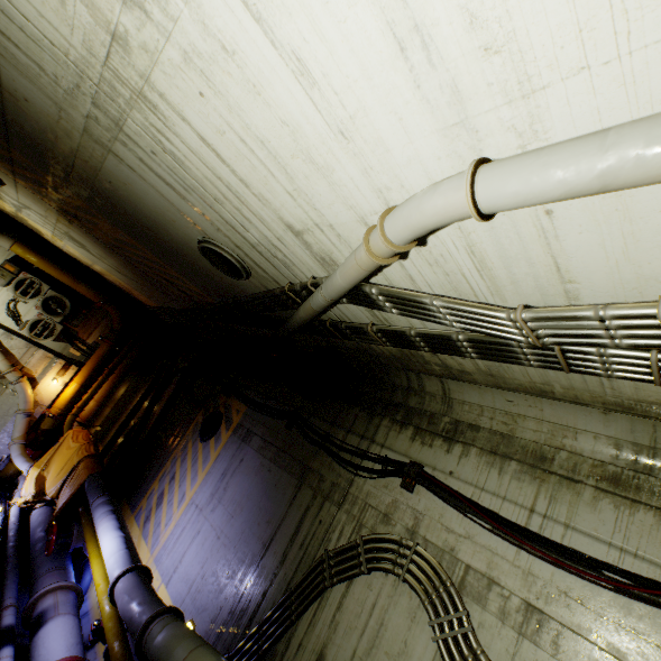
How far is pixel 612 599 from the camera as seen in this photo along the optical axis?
119 inches

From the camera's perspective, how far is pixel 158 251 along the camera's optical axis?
6.74 meters

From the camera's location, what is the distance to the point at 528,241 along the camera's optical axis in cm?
225

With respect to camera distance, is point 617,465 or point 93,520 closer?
point 617,465

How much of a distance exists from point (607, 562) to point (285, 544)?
167 inches

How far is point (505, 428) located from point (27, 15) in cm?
599

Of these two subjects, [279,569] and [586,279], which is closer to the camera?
[586,279]

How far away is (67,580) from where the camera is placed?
748 centimetres

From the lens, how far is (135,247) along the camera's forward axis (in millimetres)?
7314

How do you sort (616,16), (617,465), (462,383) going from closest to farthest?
(616,16), (617,465), (462,383)

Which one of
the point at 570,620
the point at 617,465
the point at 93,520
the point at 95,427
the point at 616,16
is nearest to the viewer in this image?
the point at 616,16

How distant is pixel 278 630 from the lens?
4741 millimetres

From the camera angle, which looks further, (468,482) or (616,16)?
(468,482)

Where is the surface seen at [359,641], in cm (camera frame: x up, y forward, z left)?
(-367, 410, -35)

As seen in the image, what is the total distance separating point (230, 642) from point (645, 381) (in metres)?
6.26

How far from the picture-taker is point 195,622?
5820 millimetres

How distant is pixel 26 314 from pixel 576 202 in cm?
1542

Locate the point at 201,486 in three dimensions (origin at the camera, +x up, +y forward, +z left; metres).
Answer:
(-3.47, 7.92, 2.85)

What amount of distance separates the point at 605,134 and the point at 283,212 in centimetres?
254

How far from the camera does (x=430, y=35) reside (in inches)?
62.6

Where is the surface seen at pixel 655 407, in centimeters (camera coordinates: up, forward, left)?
(-68, 306, -287)

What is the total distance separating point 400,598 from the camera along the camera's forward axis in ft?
13.4

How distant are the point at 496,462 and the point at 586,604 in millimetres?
1489
